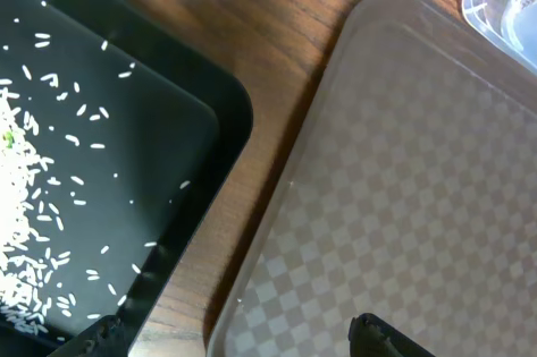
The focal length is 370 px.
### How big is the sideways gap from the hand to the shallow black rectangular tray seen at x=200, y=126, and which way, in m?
It's 0.021 metres left.

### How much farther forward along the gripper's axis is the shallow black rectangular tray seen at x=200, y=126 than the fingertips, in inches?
Approximately 6.0 inches.

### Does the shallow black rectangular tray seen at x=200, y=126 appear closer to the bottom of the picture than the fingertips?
No.

